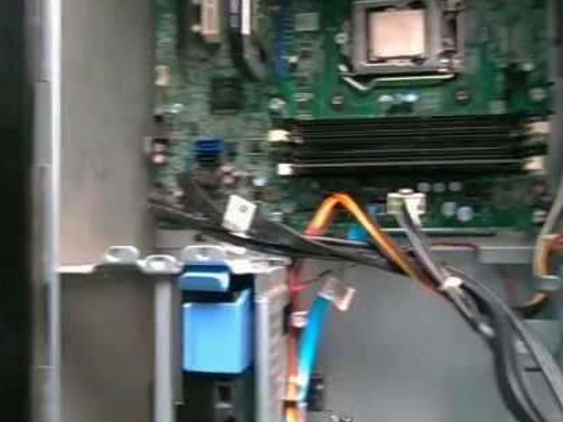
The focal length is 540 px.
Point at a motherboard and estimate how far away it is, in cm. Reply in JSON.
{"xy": [355, 51], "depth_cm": 33.4}
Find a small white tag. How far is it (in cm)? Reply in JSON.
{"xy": [241, 211], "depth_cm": 27.5}
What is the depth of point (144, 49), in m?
0.346
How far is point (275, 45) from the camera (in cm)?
34.3
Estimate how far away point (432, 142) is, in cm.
32.2
